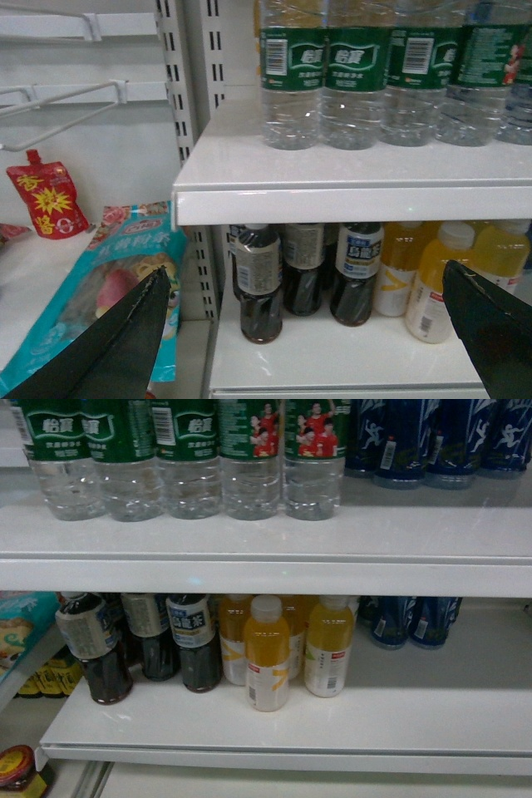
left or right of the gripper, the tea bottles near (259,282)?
left

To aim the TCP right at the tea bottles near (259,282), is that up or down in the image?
down

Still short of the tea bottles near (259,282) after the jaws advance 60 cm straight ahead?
No.

